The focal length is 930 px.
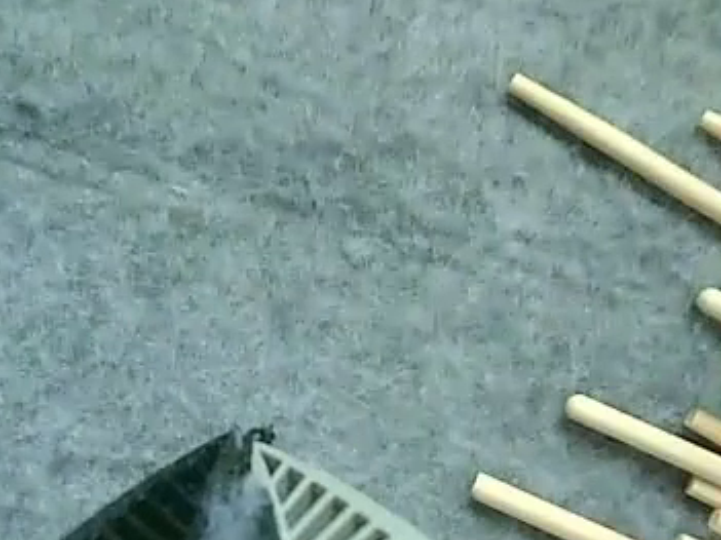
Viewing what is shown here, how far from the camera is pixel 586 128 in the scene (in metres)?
0.20

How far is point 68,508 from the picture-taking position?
18.5 cm

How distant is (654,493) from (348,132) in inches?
3.87

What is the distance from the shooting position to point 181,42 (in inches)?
8.24

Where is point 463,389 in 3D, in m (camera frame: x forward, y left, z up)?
(0.194, -0.021, -0.025)

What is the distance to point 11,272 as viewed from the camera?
19.7cm

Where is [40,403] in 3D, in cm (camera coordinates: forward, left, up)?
(19.0, 6.8, -2.8)

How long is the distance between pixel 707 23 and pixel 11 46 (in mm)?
155

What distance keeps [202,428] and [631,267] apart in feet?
0.32

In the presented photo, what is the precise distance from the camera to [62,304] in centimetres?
19.5

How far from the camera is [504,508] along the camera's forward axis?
0.607 feet

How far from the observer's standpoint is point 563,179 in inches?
8.06

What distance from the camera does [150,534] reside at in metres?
0.11

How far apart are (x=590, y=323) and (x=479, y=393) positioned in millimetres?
27

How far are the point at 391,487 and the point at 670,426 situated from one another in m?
0.06

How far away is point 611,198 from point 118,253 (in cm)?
10.6

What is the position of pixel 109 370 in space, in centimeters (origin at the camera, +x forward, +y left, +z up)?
(19.2, 5.3, -2.1)

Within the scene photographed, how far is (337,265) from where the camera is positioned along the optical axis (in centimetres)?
19.9
